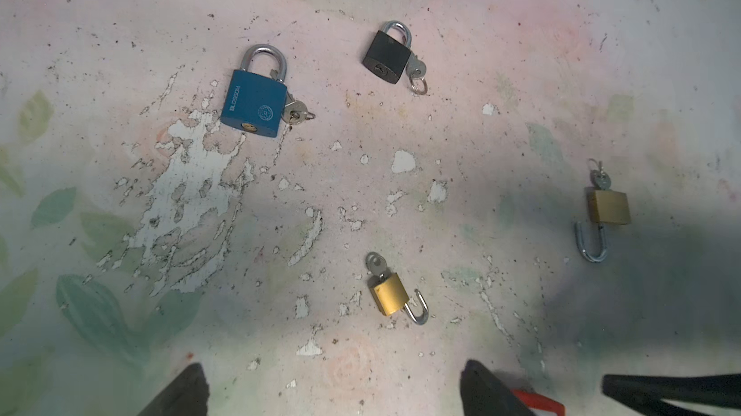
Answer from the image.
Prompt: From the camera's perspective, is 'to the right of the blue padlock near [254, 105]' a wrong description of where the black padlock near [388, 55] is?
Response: No

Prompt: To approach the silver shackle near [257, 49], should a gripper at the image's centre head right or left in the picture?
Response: Left

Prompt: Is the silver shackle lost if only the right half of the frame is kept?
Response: Yes

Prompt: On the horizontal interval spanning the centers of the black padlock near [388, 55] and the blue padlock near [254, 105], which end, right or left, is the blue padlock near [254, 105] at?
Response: Left

